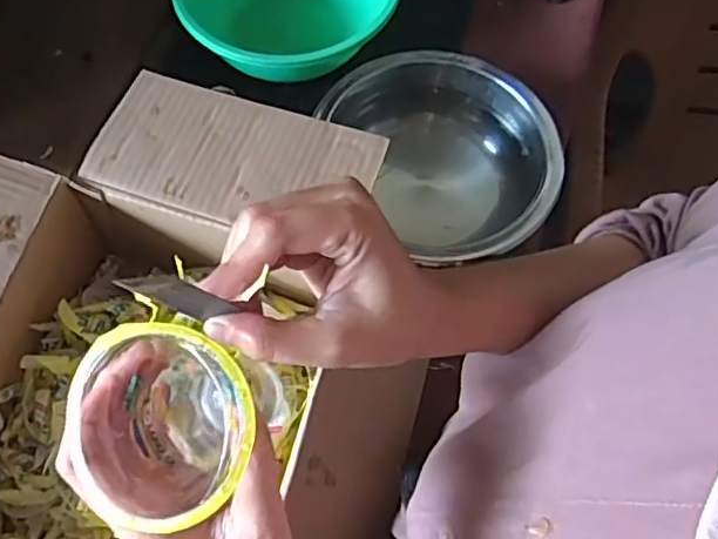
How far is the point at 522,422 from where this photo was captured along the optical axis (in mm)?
316

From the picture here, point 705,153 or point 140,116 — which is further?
point 705,153

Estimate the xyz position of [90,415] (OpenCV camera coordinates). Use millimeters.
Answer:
(-103, 56, 253)

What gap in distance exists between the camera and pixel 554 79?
2.546ft

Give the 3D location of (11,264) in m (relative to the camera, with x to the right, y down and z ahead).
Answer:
(-0.262, -0.004, 0.492)

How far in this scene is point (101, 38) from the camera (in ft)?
2.537

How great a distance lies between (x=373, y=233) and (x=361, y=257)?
10mm

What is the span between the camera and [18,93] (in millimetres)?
690

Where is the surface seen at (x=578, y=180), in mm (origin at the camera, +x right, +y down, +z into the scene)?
(310, -127, 1012)

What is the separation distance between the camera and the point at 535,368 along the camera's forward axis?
0.325m

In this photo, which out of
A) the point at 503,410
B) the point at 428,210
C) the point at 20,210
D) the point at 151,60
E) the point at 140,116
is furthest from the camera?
the point at 151,60

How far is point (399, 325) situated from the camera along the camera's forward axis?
284 millimetres

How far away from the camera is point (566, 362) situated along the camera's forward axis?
0.300 metres

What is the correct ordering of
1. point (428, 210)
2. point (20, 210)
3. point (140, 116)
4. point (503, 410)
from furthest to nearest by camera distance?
point (428, 210) → point (140, 116) → point (20, 210) → point (503, 410)

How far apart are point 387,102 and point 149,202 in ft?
0.929

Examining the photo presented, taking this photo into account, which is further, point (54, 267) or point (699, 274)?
point (54, 267)

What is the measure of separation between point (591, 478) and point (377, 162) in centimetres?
34.5

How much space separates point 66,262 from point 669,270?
1.630ft

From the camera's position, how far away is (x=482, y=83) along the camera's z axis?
68.8 cm

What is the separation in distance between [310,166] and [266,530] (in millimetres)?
350

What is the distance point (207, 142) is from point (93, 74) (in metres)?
0.290

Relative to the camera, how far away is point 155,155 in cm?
54.9

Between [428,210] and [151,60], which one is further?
[151,60]
